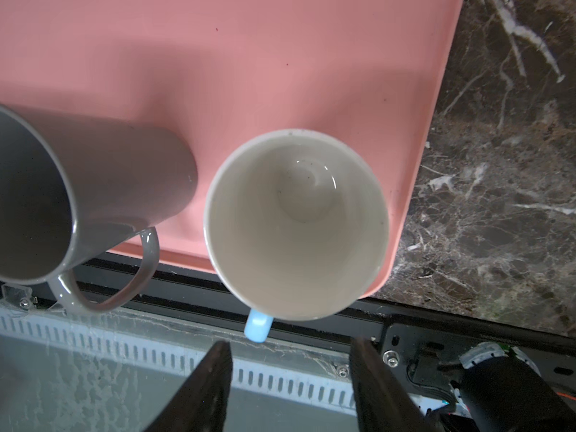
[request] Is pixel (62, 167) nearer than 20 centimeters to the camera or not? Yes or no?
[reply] yes
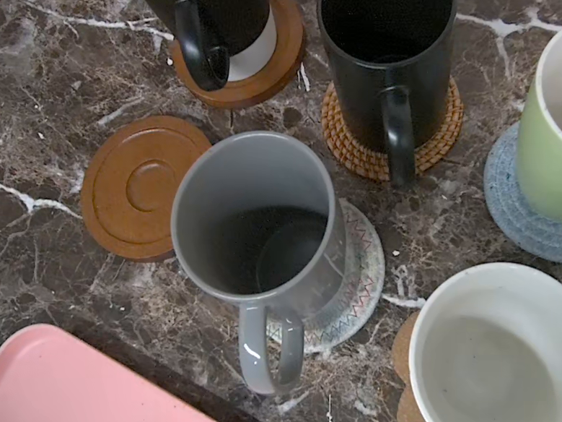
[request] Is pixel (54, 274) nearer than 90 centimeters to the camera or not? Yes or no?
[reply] yes
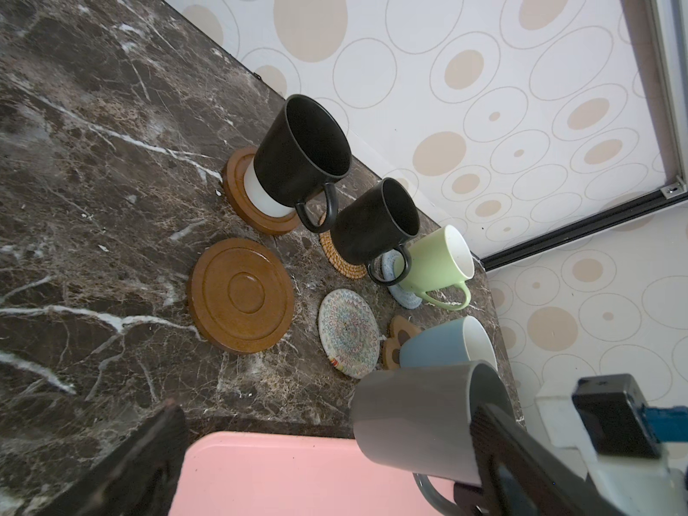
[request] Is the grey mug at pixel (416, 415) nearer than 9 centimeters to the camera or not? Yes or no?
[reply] no
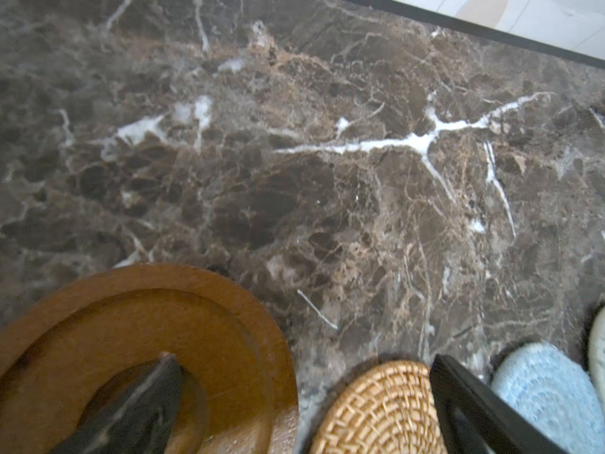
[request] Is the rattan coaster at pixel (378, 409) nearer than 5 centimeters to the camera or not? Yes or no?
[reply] no
